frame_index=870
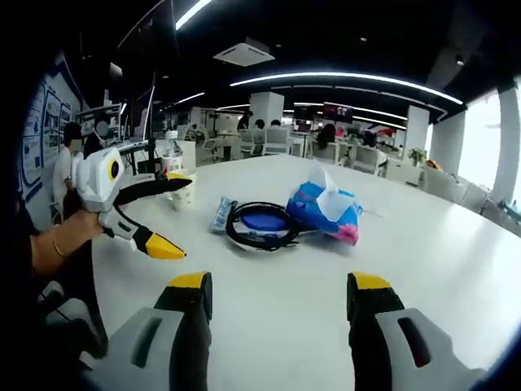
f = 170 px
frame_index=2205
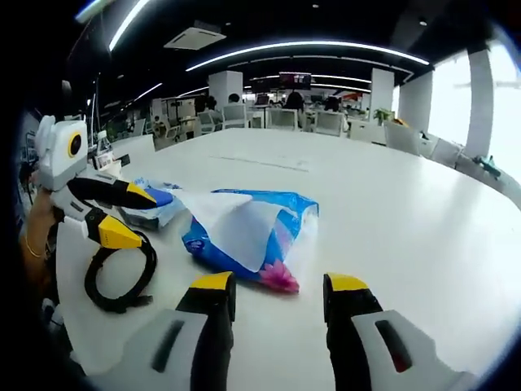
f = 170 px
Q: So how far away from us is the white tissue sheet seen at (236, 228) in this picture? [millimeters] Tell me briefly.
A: Roughly 149 mm.
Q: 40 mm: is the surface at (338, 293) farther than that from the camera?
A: yes
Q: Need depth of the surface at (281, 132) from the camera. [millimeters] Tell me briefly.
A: Estimated at 936 mm.
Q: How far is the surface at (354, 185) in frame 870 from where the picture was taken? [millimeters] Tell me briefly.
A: Approximately 680 mm.
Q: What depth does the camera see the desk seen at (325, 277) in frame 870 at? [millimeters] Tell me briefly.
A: I'd say 223 mm.
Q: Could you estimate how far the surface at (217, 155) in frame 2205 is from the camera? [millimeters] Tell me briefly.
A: The camera is 543 mm from the surface at (217, 155) in frame 2205.
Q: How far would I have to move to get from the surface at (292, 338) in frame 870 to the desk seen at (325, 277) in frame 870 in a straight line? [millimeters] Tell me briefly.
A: Straight line: 108 mm.
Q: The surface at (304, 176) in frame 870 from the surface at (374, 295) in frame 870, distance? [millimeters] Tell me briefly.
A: Around 668 mm.
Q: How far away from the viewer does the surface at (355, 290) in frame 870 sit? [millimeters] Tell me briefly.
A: It's 80 mm away.
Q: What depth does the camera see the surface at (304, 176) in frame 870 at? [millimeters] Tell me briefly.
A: Around 718 mm.
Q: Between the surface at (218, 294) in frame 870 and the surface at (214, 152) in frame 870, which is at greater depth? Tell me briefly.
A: That would be the surface at (214, 152) in frame 870.
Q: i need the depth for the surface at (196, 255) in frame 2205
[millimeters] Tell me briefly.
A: Looks like 169 mm.
